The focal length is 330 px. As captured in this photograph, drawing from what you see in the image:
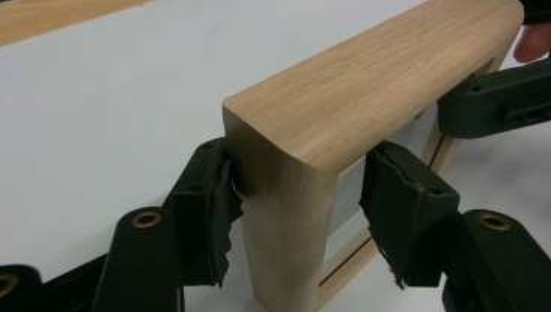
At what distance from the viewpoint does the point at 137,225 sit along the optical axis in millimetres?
66

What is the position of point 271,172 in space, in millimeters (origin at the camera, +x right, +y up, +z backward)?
(-1, -4, -73)

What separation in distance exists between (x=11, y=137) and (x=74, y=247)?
0.297 ft

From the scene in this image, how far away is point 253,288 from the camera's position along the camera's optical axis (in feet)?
0.520

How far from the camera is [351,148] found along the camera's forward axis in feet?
0.237

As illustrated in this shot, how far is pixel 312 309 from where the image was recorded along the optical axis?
0.454 ft

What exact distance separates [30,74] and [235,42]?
0.156m

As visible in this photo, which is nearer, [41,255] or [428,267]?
[428,267]

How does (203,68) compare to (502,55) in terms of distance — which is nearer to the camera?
(502,55)

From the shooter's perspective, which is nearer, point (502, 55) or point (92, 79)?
point (502, 55)

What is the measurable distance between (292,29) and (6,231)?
0.258 meters

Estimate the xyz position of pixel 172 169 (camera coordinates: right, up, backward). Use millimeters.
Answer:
(-65, -8, -202)

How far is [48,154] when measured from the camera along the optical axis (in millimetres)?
196

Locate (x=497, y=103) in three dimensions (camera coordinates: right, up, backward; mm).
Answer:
(79, 19, -117)

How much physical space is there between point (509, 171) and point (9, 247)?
31.7 cm

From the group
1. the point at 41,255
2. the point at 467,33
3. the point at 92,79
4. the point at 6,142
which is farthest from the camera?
the point at 92,79

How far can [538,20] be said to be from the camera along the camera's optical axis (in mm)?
144

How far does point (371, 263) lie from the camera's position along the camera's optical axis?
184mm

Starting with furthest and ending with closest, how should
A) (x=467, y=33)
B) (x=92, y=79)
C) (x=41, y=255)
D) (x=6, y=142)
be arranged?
(x=92, y=79) > (x=6, y=142) > (x=41, y=255) > (x=467, y=33)

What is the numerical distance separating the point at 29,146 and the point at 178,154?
9.1 cm

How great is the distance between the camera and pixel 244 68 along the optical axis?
261 millimetres

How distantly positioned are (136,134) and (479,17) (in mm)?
193

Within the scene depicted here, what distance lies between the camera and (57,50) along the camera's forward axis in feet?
0.809
